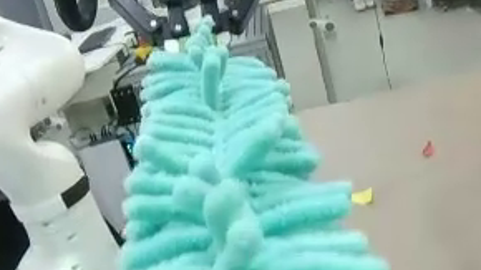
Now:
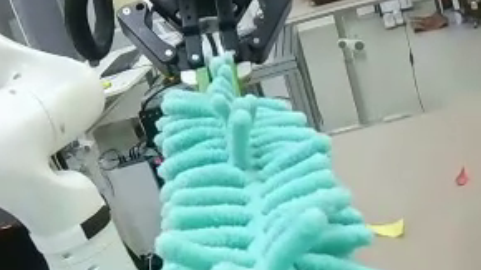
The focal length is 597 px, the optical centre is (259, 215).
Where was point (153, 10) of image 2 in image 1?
out of view
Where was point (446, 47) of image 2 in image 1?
[416, 29]
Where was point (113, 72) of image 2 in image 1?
[86, 50]
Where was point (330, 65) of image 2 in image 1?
[300, 45]
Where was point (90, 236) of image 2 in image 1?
[70, 205]
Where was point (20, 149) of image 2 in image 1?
[3, 120]
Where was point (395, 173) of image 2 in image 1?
[365, 145]
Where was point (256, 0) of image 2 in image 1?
out of view
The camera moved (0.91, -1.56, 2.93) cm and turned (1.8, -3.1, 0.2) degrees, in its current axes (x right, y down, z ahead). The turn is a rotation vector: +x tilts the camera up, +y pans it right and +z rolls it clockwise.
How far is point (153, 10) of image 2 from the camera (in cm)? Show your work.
In image 1: out of view, so can't triangulate
Depth by eye ~ 42.4 cm
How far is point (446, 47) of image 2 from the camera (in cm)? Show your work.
In image 1: (416, 29)
Lens distortion: too large to triangulate
Depth by eye ~ 434.4 cm
